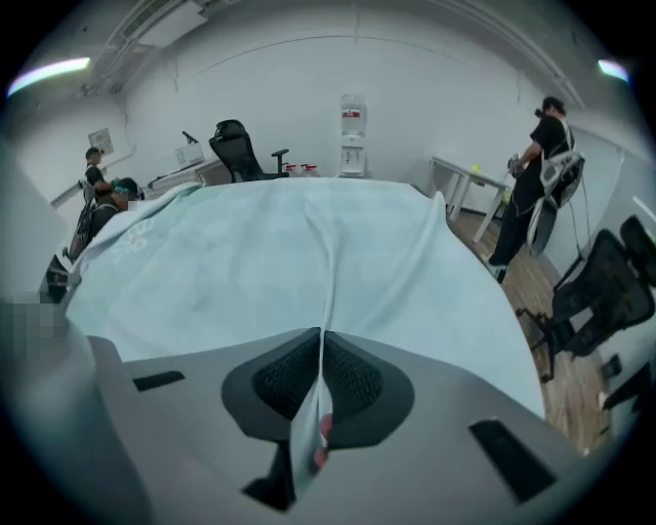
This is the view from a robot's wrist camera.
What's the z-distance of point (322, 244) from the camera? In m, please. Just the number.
0.20
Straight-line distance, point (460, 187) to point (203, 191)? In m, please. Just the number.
2.75
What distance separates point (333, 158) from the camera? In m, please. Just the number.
1.80
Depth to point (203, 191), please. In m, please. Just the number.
0.37
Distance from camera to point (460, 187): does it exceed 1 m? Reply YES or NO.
YES.
